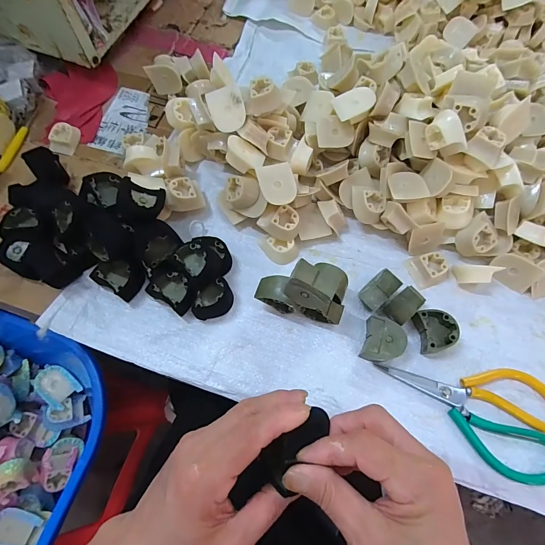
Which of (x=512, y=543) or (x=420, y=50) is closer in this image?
(x=420, y=50)

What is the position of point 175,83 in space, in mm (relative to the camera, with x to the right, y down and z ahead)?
(-140, -270, 470)

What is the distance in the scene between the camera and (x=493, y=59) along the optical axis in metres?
0.451

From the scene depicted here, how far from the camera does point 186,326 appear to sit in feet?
1.231

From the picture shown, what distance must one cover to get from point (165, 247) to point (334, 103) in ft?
0.905

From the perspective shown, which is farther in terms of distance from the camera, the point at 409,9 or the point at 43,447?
the point at 409,9

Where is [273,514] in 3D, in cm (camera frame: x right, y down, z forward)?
(0.1, 15.7, 21.3)

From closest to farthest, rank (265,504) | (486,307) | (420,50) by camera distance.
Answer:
(265,504)
(486,307)
(420,50)

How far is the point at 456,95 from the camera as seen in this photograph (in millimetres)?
363

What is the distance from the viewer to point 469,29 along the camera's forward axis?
53.8 centimetres

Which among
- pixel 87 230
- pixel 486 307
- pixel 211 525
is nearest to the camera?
pixel 211 525

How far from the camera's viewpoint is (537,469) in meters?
0.324

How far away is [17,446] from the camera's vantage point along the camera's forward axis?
17.03 inches

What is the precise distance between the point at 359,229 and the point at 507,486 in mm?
313

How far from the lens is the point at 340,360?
14.38 inches

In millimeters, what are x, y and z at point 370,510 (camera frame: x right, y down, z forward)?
(55, 135, 185)

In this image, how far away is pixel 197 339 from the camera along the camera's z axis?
0.368 metres

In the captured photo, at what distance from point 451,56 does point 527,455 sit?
1.531 ft

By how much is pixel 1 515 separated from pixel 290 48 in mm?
807

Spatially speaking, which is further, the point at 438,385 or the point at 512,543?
the point at 512,543

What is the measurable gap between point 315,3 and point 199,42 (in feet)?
0.734

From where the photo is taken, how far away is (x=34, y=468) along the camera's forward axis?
17.62 inches

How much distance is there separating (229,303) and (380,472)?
24.0 centimetres
